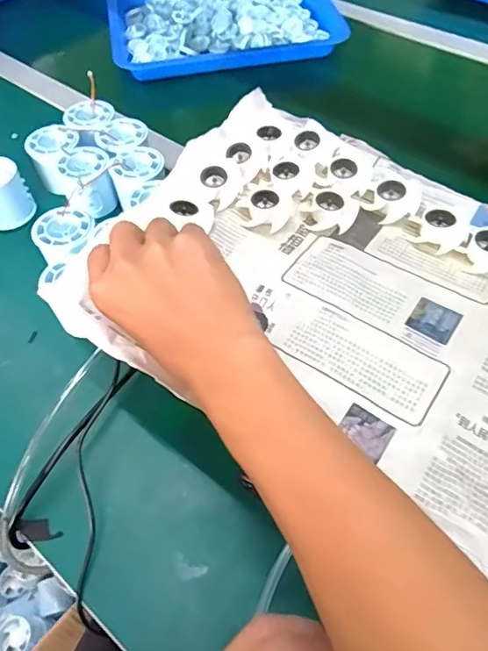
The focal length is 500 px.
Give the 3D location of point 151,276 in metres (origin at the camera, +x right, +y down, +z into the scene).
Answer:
(-0.051, -0.027, 0.274)

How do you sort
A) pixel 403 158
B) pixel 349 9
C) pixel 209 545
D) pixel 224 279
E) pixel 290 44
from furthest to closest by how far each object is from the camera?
pixel 403 158
pixel 349 9
pixel 290 44
pixel 209 545
pixel 224 279

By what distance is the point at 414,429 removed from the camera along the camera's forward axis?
11.52 inches

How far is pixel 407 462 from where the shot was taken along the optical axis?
28.1 centimetres

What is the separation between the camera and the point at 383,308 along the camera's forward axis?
343 mm

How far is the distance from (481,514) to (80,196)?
0.439m

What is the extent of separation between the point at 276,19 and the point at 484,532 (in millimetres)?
752

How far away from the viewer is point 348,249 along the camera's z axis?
375mm

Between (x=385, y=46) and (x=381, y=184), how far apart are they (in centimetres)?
53.4

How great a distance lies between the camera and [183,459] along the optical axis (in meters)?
0.375

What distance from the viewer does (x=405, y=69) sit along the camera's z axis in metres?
0.819

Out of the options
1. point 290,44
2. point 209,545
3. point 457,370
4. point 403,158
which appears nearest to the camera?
point 457,370

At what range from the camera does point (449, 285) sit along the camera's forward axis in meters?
0.355

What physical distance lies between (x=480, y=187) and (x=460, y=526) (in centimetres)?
69.8

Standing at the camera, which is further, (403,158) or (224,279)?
(403,158)

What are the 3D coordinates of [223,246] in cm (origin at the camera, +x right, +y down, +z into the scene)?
(-1.6, -6.0, 38.1)

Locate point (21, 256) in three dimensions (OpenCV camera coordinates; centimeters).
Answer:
(-22.2, -6.9, 49.5)

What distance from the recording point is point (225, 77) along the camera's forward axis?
78.4cm

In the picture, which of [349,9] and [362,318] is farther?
[349,9]

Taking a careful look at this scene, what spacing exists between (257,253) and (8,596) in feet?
2.656

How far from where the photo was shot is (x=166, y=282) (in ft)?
0.892

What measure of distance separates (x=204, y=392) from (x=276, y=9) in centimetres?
73.1

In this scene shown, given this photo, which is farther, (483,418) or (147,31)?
(147,31)
